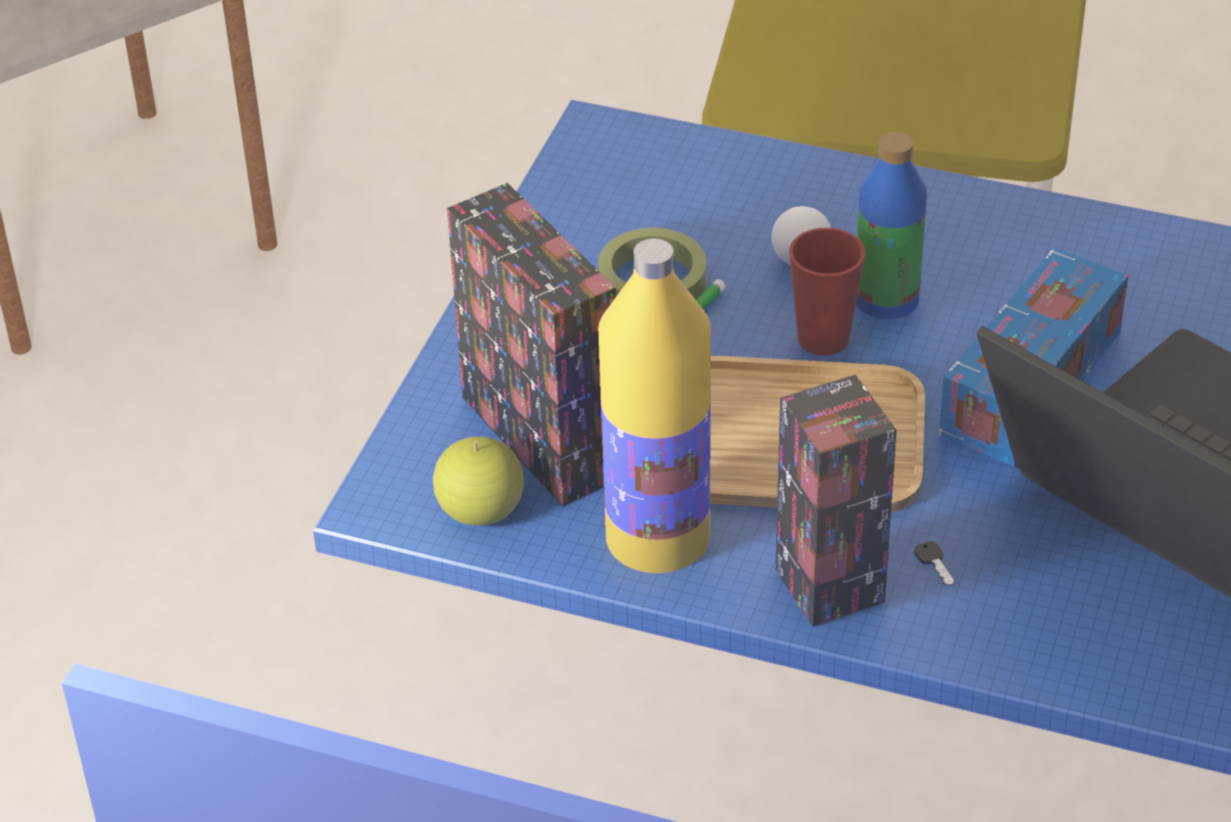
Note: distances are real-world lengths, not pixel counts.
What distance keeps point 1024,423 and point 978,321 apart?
26.5 centimetres

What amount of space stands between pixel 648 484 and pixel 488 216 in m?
0.269

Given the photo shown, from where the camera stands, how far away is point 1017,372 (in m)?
2.118

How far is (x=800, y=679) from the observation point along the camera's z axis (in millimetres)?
3166

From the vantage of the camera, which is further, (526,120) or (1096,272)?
(526,120)

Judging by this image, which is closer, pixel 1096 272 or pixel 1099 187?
pixel 1096 272

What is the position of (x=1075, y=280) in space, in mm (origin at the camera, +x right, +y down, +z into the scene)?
(410, -116, 2377)

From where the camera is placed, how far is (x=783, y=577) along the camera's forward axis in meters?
2.208

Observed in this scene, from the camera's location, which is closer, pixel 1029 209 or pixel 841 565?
pixel 841 565

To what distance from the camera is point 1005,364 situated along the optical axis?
6.967 feet

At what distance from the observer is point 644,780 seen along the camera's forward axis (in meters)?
3.059

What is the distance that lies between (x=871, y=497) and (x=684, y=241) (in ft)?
1.584

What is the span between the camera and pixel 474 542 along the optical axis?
7.395ft

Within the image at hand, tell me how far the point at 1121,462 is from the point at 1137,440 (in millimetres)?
61

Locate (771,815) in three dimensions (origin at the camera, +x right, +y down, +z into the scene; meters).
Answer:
(0.177, 0.457, 3.018)

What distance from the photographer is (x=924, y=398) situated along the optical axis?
2354 millimetres

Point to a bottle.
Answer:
[656,417]

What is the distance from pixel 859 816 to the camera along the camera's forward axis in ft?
9.889

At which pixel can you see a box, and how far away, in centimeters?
(834, 499), 208.2 centimeters
